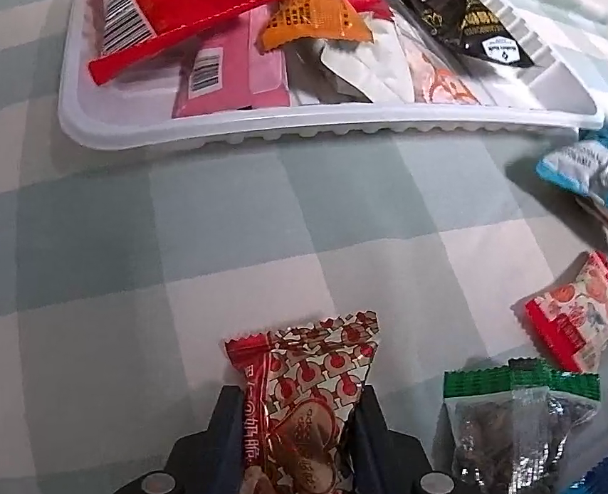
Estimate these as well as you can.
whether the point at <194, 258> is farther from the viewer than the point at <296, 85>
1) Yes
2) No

2) No

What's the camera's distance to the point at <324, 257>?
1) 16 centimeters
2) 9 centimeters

1) 16 centimeters

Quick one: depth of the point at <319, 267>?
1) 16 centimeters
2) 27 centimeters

1) 16 centimeters

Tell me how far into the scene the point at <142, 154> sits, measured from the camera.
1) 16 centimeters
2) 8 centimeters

1) 16 centimeters

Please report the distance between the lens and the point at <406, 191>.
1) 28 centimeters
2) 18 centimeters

2) 18 centimeters

